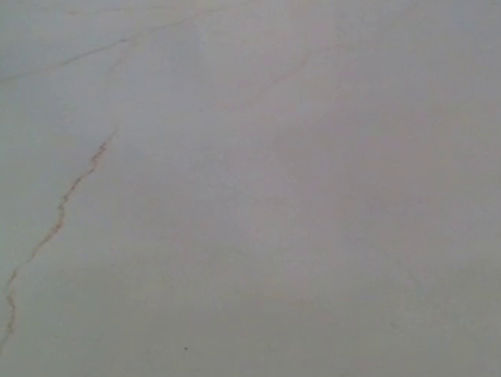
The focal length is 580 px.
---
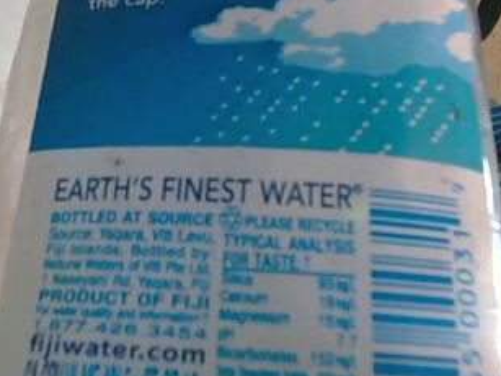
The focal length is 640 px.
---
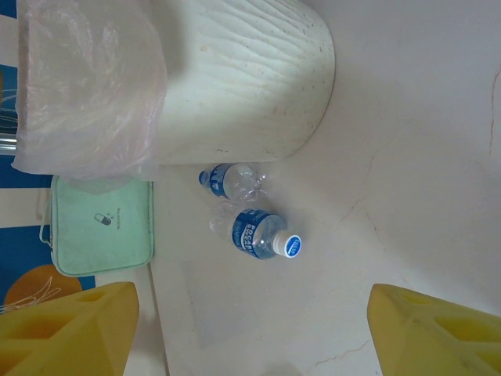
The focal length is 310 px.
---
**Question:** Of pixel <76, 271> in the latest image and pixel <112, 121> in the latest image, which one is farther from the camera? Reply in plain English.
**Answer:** Pixel <76, 271> in the latest image is further away.

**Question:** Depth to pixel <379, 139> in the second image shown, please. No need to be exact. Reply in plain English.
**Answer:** About 6 cm from the camera.

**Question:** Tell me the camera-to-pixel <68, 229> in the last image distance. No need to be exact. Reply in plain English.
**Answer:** Somewhere near 69 cm.

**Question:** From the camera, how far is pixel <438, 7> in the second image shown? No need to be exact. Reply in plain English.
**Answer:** Around 7 cm.

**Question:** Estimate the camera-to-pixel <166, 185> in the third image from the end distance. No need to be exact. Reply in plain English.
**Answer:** Roughly 22 cm from the viewpoint.

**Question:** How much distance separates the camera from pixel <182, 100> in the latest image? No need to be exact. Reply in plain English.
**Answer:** Its depth is about 25 cm.

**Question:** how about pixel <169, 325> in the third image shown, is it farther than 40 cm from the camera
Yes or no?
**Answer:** yes

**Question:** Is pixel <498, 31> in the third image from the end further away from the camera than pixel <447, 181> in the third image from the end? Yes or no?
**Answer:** yes

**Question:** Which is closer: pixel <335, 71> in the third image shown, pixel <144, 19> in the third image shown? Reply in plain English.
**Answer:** It's pixel <144, 19> in the third image shown.

